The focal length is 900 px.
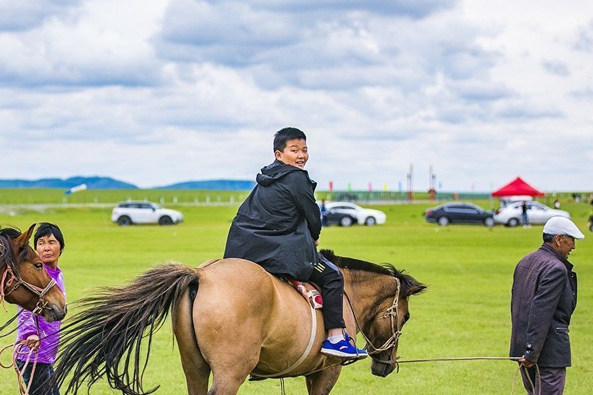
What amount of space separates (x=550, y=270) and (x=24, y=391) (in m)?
4.54

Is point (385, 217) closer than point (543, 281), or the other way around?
point (543, 281)

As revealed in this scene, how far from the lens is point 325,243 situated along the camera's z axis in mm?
38868

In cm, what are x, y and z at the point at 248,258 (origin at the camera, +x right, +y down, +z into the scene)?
(-40, 51, 738)

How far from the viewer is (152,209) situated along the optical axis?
200 ft

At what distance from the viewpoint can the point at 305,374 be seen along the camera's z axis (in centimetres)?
764

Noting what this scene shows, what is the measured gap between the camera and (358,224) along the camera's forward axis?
5918 cm

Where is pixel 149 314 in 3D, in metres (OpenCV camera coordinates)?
(-1.10, 0.88, 6.64)

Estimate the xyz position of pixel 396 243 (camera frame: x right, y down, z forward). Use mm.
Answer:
(4453, 2080, 40443)

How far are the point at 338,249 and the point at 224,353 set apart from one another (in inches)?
1150

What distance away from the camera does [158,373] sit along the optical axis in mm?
12672

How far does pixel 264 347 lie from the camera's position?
7006 mm

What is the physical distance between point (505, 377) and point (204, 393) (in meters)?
6.63

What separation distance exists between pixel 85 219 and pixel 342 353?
62457 mm

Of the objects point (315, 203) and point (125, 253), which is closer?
point (315, 203)

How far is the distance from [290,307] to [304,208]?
81cm

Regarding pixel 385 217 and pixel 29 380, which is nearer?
pixel 29 380

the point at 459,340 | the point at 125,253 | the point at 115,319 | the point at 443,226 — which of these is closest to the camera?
the point at 115,319

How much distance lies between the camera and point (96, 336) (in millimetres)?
6741

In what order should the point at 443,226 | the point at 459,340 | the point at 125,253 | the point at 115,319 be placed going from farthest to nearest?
the point at 443,226 > the point at 125,253 > the point at 459,340 > the point at 115,319

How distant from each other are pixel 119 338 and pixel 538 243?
35.8 meters

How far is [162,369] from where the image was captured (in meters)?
13.0

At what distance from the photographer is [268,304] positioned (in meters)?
6.95
